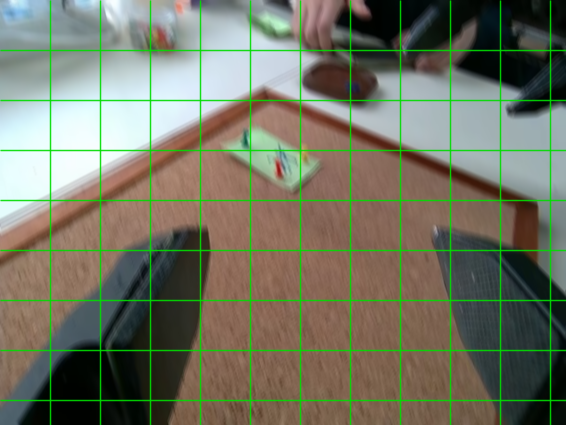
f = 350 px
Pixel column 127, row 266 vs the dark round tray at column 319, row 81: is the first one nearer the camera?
yep
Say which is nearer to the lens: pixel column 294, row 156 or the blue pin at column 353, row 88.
Pixel column 294, row 156 is in front.
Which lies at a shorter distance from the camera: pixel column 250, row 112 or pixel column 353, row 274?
That would be pixel column 353, row 274.
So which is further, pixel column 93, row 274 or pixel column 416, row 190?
Pixel column 416, row 190 is farther.
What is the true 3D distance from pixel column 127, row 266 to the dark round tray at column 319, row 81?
approx 38.7cm
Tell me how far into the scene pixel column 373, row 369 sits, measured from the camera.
Roughly 18.0cm from the viewpoint.
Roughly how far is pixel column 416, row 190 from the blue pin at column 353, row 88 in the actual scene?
~18.5cm
